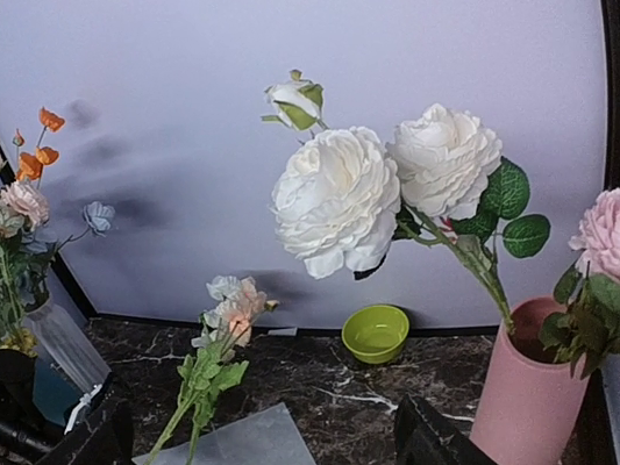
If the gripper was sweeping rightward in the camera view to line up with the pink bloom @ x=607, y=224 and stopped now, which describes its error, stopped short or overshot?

Stopped short.

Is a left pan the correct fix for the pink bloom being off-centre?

No.

